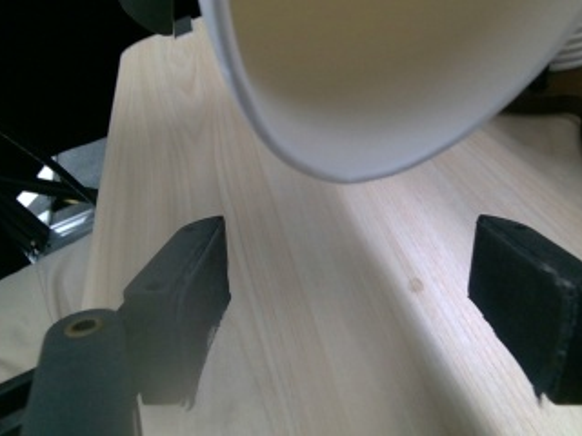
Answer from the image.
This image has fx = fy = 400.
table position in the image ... (310,346)
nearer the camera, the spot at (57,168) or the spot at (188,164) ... The spot at (188,164)
